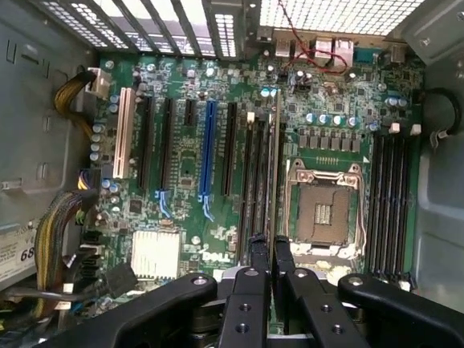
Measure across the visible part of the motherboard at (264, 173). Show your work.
Real size ≈ 31.0 cm
Edge pixels: (93, 179), (416, 169)
Size in pixels = √((416 - 93)² + (179 - 169)²) = 323 px
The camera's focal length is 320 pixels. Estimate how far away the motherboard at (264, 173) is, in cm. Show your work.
Distance = focal length · real size / size in pixels = 320 · 31.0 / 323 = 30.7 cm
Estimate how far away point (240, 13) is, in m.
0.214
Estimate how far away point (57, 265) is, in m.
0.230
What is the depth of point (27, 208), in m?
0.235
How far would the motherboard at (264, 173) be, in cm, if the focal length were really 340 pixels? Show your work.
Distance = focal length · real size / size in pixels = 340 · 31.0 / 323 = 32.6 cm
